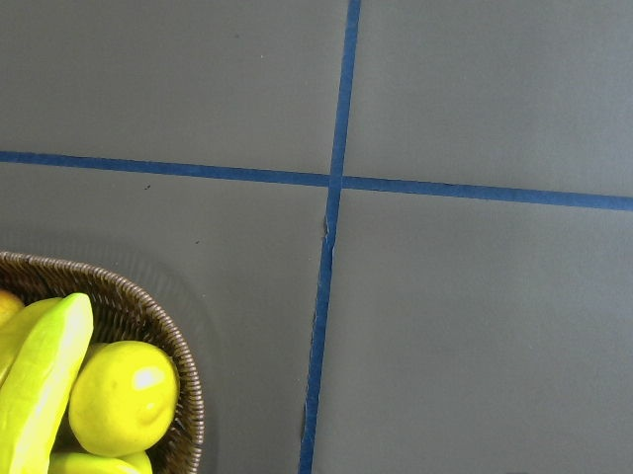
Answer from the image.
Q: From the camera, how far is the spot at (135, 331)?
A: 37.2 centimeters
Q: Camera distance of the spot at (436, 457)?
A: 34.4 centimeters
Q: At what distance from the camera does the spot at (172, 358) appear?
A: 33.9 centimeters
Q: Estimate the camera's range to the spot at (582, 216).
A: 34.3 centimeters
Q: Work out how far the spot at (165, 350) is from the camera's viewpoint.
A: 34.7 centimeters
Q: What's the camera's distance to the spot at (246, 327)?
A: 36.9 centimeters
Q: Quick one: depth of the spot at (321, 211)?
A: 36.8 centimeters
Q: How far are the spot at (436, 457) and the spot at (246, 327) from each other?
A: 17.6 centimeters
